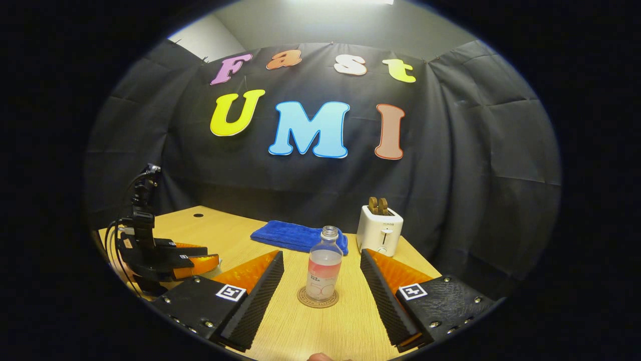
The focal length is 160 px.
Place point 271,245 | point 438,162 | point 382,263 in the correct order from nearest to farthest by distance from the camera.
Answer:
point 382,263 < point 271,245 < point 438,162

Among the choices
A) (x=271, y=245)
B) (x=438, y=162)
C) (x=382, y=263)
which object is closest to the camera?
(x=382, y=263)

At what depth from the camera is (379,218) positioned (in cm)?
43.8

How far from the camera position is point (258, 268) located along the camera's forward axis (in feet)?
0.327

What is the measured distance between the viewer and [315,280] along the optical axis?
241 mm

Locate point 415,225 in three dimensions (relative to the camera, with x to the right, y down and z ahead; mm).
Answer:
(421, 204, 615)

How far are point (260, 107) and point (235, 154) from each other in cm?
28.7

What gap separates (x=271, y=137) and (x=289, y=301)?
66.7cm

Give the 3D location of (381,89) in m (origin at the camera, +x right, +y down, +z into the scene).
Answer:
(0.297, -0.531, 0.620)

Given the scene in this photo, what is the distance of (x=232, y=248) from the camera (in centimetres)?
41.5

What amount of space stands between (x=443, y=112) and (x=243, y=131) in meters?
1.013

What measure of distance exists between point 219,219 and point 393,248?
71.7 cm

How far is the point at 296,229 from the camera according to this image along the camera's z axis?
0.580 meters

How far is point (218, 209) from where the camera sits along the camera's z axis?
71.0 centimetres

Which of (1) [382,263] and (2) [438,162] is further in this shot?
(2) [438,162]

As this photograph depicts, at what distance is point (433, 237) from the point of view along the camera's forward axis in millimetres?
589

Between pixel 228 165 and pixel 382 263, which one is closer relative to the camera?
pixel 382 263

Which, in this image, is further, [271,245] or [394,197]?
[394,197]

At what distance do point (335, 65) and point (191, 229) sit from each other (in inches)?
44.03

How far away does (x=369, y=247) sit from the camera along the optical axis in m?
0.437

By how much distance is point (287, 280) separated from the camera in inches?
12.52

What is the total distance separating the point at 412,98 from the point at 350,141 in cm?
44.9

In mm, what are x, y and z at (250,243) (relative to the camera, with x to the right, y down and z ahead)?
(-236, 221, 468)
